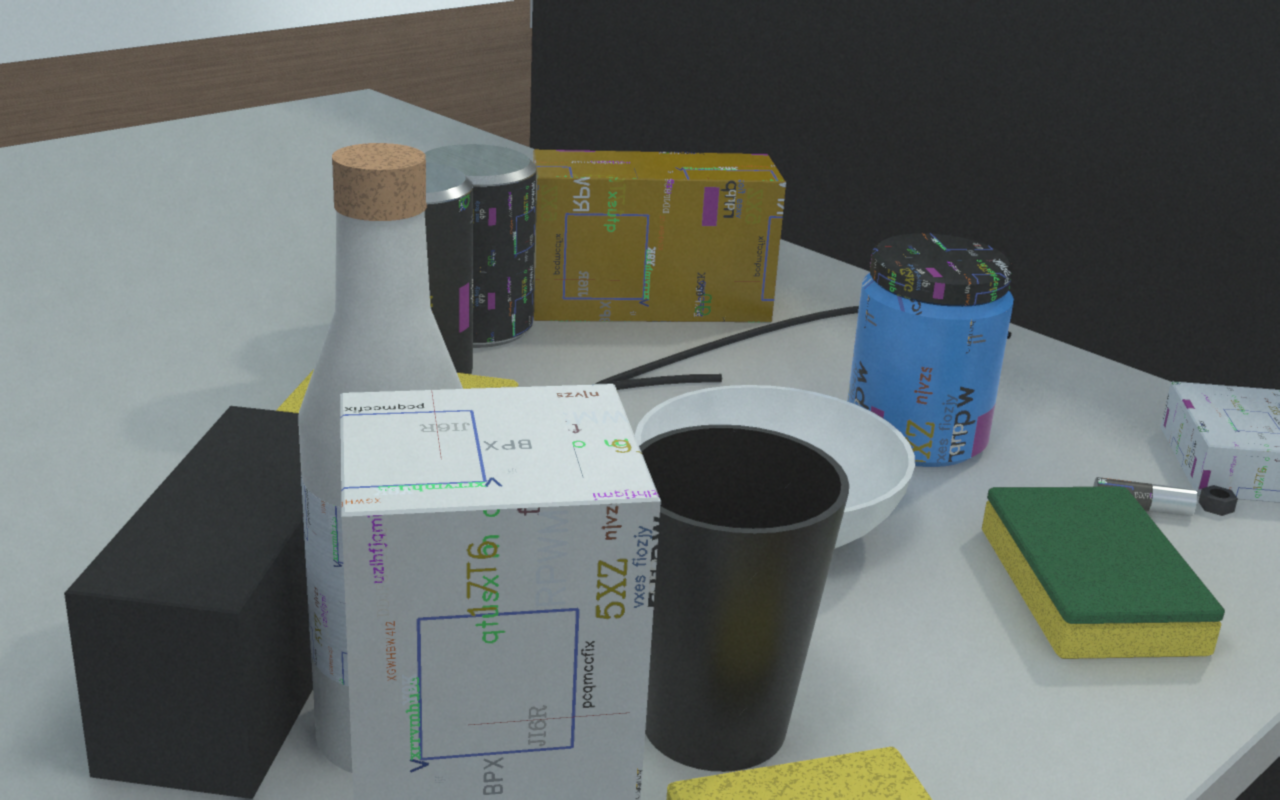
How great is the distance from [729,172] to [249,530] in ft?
1.579

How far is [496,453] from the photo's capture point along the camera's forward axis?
0.394 metres

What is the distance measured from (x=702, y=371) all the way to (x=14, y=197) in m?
0.574

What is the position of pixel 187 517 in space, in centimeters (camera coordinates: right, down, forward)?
(-17.0, 4.4, 55.4)

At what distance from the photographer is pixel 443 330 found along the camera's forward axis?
32.51 inches

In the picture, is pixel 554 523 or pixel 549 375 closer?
pixel 554 523

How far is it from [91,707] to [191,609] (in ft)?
0.207

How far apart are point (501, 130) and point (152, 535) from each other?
391.5 centimetres

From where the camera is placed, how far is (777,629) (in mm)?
531

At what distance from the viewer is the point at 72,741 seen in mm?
561

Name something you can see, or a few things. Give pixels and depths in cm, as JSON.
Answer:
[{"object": "nut", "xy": [1218, 500], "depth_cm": 76.4}, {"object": "box", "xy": [200, 618], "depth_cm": 50.4}]

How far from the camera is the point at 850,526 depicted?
67.0cm

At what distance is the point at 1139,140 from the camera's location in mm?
1126

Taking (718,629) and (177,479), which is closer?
(718,629)

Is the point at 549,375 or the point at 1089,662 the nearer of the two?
the point at 1089,662

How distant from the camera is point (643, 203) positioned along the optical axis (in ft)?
3.034

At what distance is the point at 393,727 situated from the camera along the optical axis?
0.393 metres

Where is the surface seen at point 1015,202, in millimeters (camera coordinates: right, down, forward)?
(311, -164, 1220)
